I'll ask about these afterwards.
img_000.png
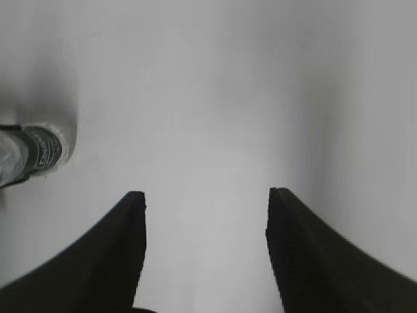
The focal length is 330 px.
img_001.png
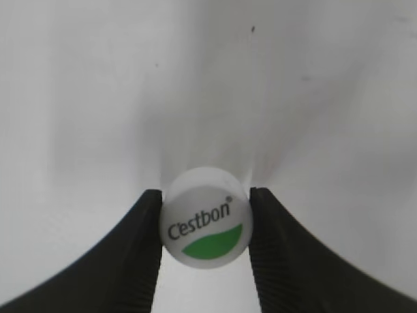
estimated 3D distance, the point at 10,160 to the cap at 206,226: 8.1 centimetres
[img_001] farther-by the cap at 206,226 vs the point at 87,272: 3.4 centimetres
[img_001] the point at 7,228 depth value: 13.8 centimetres
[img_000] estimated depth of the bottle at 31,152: 28.1 centimetres
